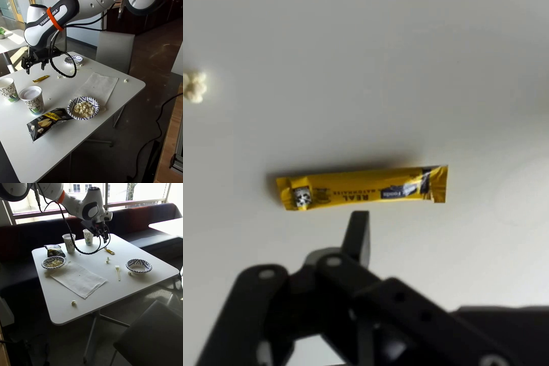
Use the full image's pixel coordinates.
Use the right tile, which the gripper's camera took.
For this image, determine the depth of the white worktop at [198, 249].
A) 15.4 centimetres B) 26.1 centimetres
B)
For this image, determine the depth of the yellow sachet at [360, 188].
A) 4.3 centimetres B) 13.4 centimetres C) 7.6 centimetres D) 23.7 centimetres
D)
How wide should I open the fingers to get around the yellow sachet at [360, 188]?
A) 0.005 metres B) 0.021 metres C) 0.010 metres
B)
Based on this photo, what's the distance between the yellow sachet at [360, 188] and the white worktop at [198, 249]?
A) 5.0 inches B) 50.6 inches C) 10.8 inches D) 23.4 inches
A)
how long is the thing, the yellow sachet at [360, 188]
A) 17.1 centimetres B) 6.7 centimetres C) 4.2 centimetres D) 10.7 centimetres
D)
